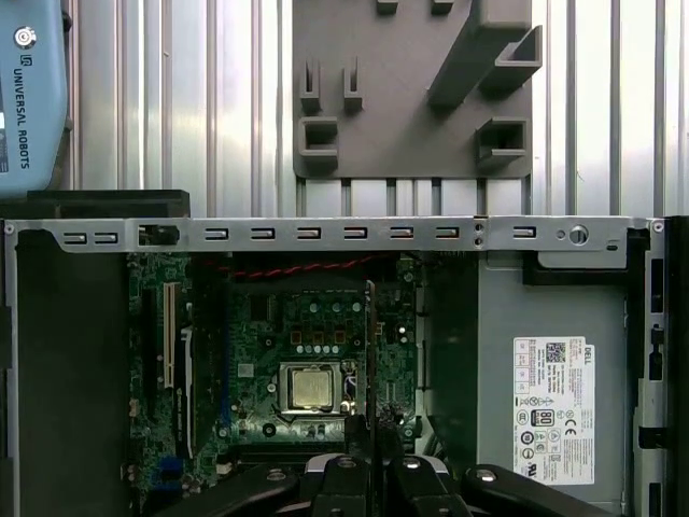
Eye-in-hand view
Input: Please report the distance between the lens and the processor located at (x=310, y=386). [centimeters]
Output: 35.5
Input: Looking at this photo, is pixel (x=97, y=103) or pixel (x=466, y=480) farther from where the picture was taken?
Output: pixel (x=97, y=103)
Input: Does the gap between the lens and pixel (x=547, y=438) exceed 9.1 cm?
Output: Yes.
Input: In this picture, how far from the camera is pixel (x=663, y=179)? [centimeters]
Output: 37.0
Input: how far is the processor located at (x=310, y=386) from pixel (x=432, y=491) in real life
[centimeters]
Output: 26.4
Input: Estimate the camera's range to pixel (x=432, y=491). [centimeters]
Output: 10.0
Input: Measure the straight-line distance from pixel (x=337, y=498) to pixel (x=663, y=179). [centimeters]
Output: 41.3
